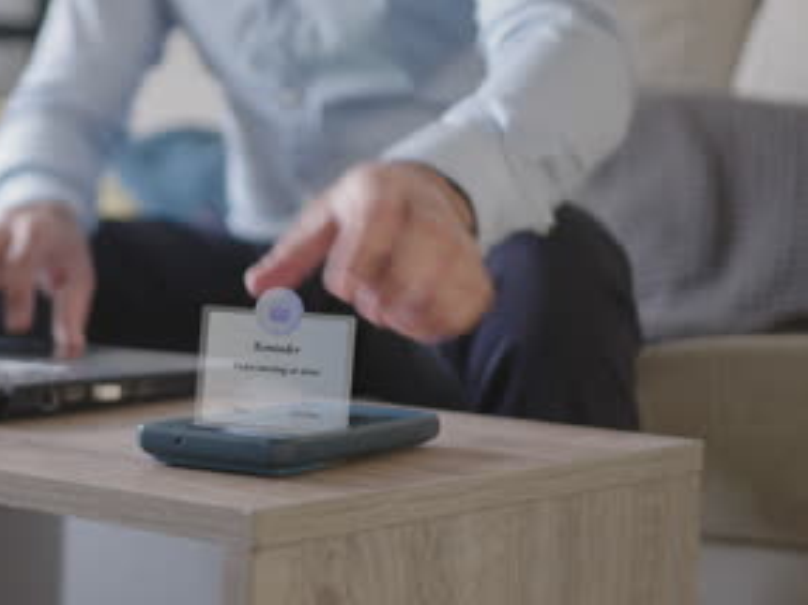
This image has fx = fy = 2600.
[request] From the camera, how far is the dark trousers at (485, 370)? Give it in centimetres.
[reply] 183.4 cm
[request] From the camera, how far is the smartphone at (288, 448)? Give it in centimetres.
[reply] 131.2 cm
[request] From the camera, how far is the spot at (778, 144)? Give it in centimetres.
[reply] 224.3 cm
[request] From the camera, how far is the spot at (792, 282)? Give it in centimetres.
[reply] 218.2 cm
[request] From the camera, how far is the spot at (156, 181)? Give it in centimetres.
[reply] 290.4 cm
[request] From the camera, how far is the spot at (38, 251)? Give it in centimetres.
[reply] 193.9 cm
